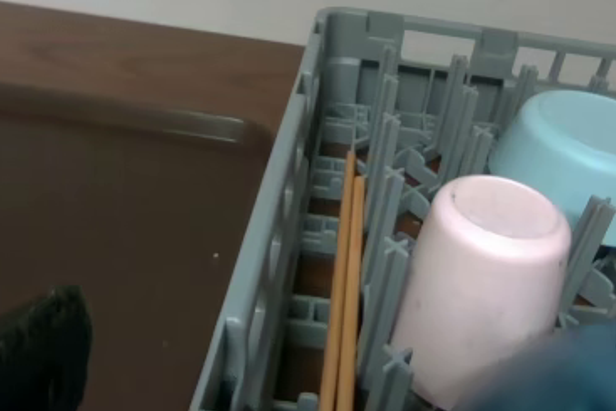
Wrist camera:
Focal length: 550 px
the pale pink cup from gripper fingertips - 13.0 centimetres.
